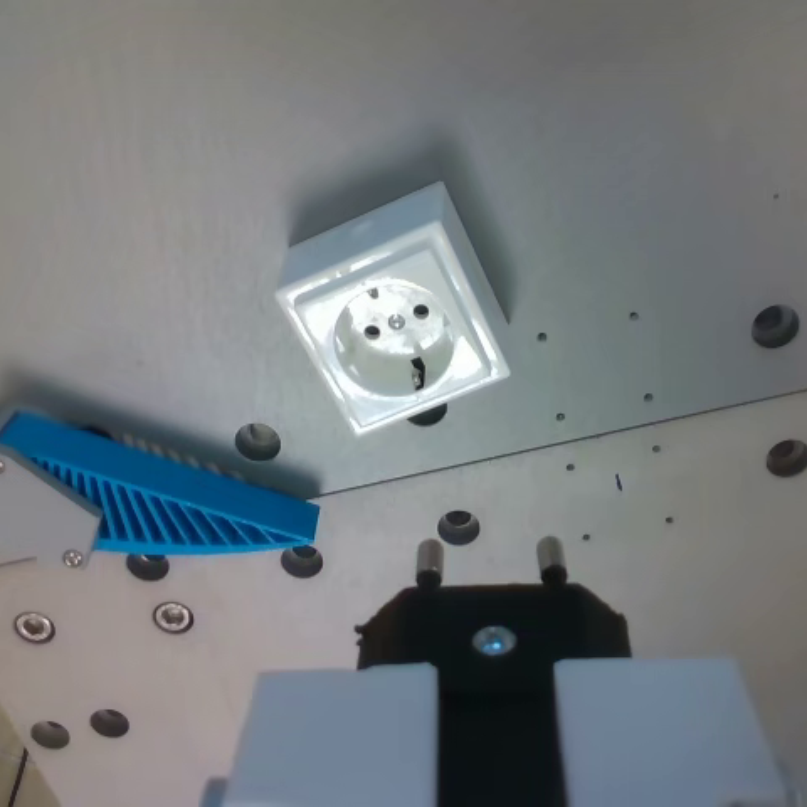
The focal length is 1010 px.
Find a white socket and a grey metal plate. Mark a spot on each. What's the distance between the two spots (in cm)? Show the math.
White socket: at (387, 298), depth: about 33.3 cm
Grey metal plate: at (690, 163), depth: about 35.0 cm
Difference in the image plane: about 11.3 cm
Depth difference = 35.0 - 33.3 = 1.7 cm
Distance = sqrt(difference in the image plane^2 + depth difference^2) = sqrt(11.3^2 + 1.7^2) = 11.4 cm
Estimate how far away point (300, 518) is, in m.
0.398
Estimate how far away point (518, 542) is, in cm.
42.9
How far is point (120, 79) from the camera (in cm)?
33.5
